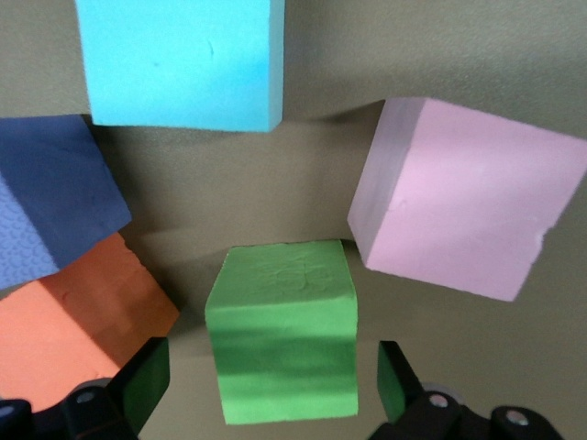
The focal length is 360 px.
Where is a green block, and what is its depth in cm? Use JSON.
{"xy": [282, 330], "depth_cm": 14.1}
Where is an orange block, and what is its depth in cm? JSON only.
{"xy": [73, 321], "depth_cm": 14.4}
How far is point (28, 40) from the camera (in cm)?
16.3
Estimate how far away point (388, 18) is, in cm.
15.5
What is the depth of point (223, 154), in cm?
17.7
